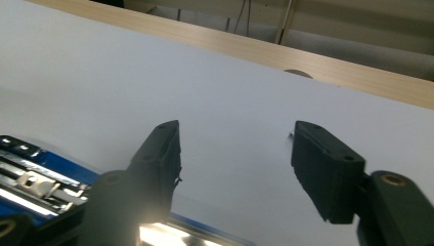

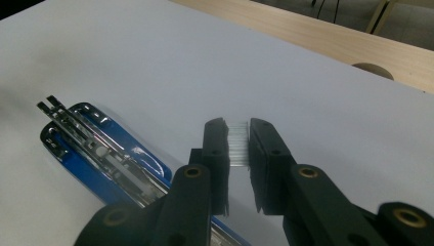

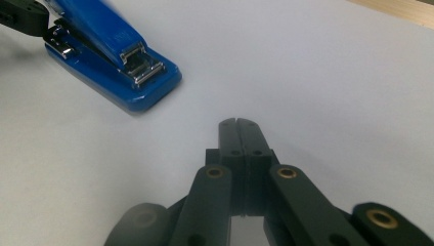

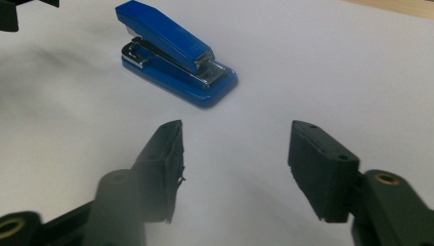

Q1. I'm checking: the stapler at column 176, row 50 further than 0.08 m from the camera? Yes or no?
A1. yes

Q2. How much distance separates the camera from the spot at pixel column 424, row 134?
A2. Looks like 0.156 m.

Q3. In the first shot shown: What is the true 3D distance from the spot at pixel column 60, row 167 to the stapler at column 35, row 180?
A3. ~0.025 m

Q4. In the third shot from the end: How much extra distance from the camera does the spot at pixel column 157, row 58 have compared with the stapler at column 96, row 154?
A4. Estimated 0.111 m.

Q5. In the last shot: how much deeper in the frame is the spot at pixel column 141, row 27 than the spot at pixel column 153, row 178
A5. It's 0.134 m deeper.

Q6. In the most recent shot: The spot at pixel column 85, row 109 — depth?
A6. Roughly 0.210 m from the viewpoint.

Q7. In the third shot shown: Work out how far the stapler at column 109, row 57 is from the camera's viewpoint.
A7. That's 0.154 m.

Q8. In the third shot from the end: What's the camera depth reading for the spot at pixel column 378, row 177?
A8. Close to 0.166 m.

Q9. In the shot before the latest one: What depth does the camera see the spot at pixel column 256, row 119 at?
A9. It's roughly 0.154 m from the lens.

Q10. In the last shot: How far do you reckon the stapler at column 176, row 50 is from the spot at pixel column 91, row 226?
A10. Somewhere around 0.162 m.

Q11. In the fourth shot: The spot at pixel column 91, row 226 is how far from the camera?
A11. 0.051 m or so.

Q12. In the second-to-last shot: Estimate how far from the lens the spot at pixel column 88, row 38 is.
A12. The spot at pixel column 88, row 38 sits about 0.164 m away.

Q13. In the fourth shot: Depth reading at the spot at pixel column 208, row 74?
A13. It's 0.195 m away.

